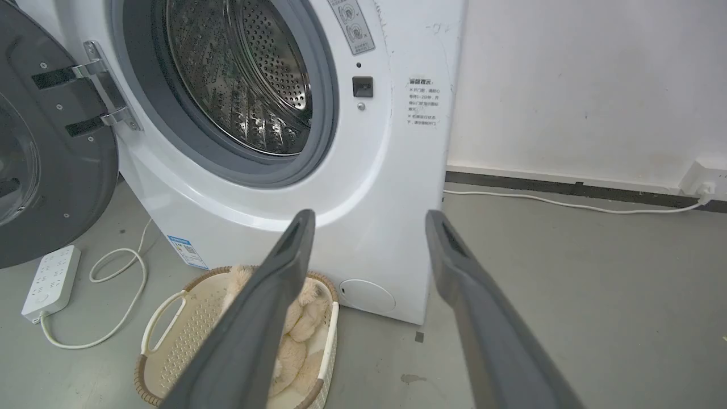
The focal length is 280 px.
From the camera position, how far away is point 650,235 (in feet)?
2.274

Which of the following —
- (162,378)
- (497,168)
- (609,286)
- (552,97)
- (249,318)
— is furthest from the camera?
(497,168)

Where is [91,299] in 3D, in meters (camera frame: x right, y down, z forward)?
(-0.697, 0.256, 0.691)

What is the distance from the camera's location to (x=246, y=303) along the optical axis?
0.069 m

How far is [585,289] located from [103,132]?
3.209 ft

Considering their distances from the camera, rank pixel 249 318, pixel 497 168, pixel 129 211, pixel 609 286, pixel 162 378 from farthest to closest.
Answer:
1. pixel 129 211
2. pixel 497 168
3. pixel 609 286
4. pixel 162 378
5. pixel 249 318

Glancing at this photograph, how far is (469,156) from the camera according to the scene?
2.827 feet

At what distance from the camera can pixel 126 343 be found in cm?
59.2

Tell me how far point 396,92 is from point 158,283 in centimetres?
78.6

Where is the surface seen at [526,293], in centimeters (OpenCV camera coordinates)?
(37.0, 20.9, 61.2)

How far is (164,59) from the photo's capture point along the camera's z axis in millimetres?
442

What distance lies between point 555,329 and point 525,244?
0.226m

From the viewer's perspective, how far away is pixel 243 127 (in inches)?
21.00

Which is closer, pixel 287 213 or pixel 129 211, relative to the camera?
pixel 287 213

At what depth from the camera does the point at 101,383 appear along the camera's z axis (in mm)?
531

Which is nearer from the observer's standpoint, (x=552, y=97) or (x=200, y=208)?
(x=200, y=208)

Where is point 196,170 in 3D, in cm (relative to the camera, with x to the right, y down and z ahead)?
(-29.0, -5.4, 48.7)

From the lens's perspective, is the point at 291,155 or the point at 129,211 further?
the point at 129,211

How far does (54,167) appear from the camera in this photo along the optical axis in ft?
1.347

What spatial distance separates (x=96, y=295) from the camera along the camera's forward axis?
70.1 cm

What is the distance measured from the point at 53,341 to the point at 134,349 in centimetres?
21.8

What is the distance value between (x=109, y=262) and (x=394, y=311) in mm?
833

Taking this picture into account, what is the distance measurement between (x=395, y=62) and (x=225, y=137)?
388 mm
